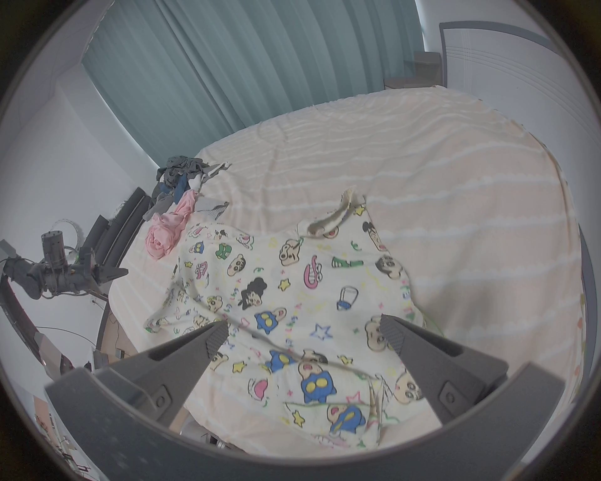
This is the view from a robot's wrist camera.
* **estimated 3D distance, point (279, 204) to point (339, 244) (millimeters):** 195
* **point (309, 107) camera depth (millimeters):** 850
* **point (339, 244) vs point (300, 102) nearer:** point (339, 244)
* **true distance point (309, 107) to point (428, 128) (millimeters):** 835
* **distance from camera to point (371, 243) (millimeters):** 250
